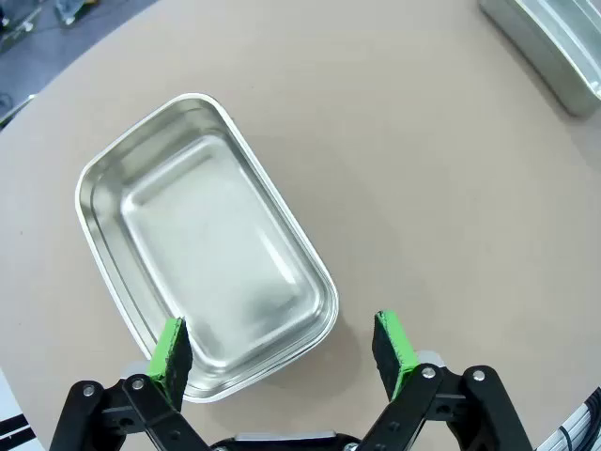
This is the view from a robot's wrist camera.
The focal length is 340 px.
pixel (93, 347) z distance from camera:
25 centimetres
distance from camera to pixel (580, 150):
23 centimetres
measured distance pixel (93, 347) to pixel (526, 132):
42 centimetres
